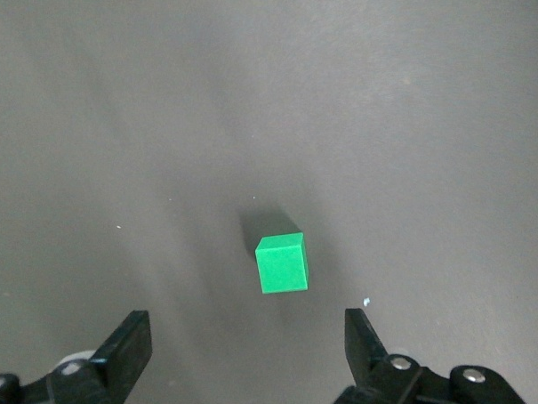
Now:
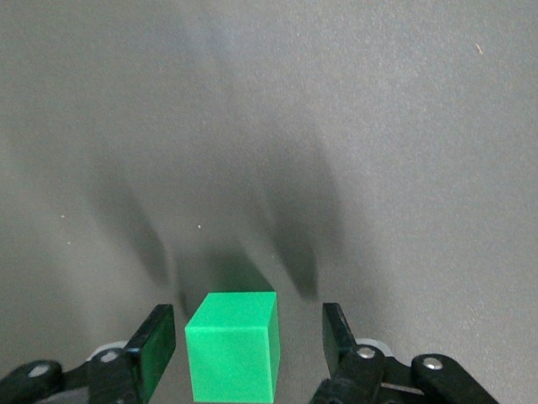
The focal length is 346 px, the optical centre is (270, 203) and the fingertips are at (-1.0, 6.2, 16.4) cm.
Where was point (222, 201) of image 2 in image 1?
[266, 181]
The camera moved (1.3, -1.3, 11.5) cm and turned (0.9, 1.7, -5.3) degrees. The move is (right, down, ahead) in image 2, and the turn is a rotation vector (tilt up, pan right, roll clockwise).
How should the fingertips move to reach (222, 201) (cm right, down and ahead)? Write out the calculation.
In image 1: (266, 181)
Lens distortion: small
With the camera's turn undone = (266, 181) rotated by (-0.9, -1.7, 5.3) degrees = (258, 186)
Disparity in x = 258 − 222 = 36 px
Pixels from centre = 258 − 270 = -12 px
Depth = (focal length × move right − pixels from centre × move ahead) ÷ disparity = (346 × 1.3 − (-12) × 11.5) ÷ 36 = (449.8 − (-138)) ÷ 36 = 587.8 ÷ 36 = 16.3 cm
Right of the camera = (x − centre x) × depth ÷ focal length = (222 − 270) × 16.3 ÷ 346 = -2.3 cm
Down from the camera = (y − centre y) × depth ÷ focal length = (201 − 203) × 16.3 ÷ 346 = -0.1 cm
From the fingertips = (right, down, depth) − fingertips = (-2.3, -0.1, 16.3) − (-1.0, 6.2, 16.4) = (-1.3, -6.3, -0.1) cm
Between the fingers? no
